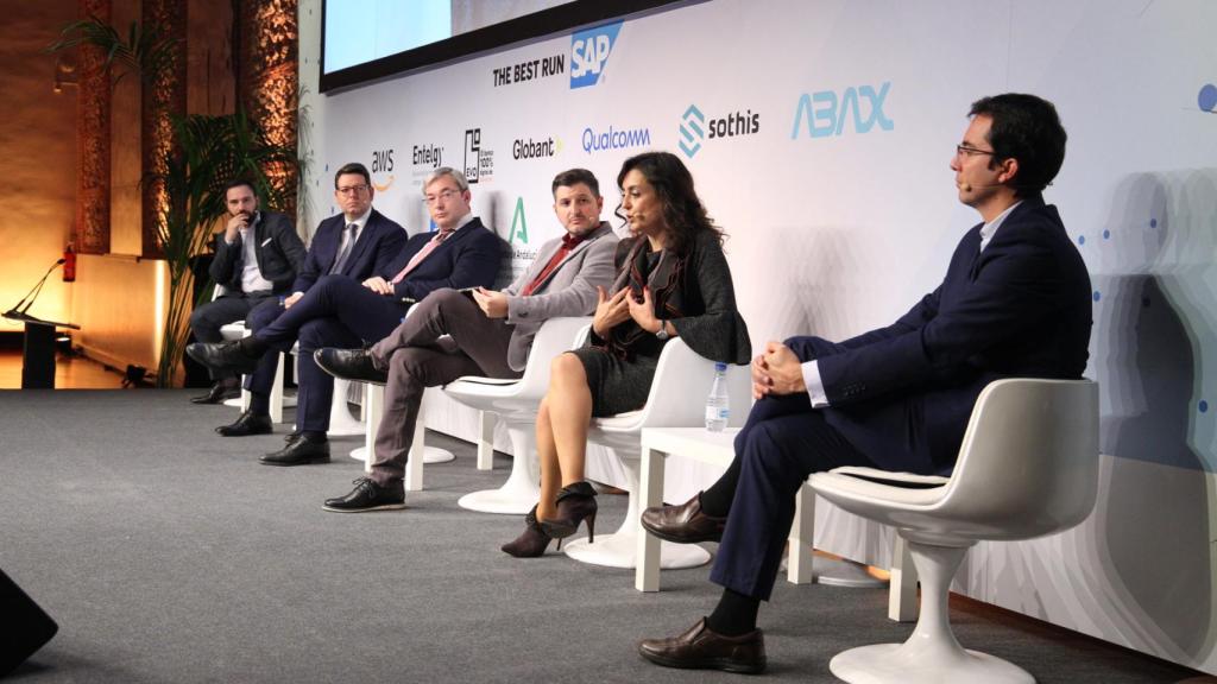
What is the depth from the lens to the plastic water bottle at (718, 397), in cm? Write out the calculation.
Opposite edges: (717, 363), (716, 432)
Actual size across the view ≈ 18.9 cm
Apparent size = sqrt((717 - 716)^2 + (432 - 363)^2) = 69 px
Focal length ≈ 1300 px
Distance = focal length * actual size / apparent size = 1300 * 18.9 / 69 = 356.1 cm
